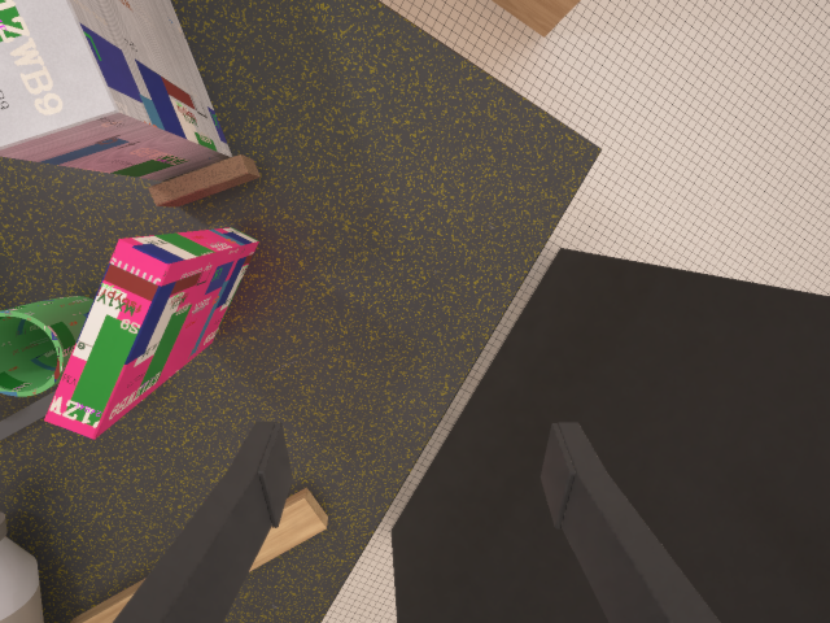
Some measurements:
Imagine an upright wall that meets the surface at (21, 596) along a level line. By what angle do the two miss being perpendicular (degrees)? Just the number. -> 77
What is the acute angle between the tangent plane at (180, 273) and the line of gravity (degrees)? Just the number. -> 0
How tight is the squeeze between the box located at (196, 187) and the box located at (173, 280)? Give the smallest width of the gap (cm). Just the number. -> 2.6
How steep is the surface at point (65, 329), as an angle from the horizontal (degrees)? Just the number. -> 89
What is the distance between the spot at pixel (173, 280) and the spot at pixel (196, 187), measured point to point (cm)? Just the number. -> 11.9
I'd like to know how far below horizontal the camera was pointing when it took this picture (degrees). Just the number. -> 76
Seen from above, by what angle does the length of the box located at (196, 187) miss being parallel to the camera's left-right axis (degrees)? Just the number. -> 19
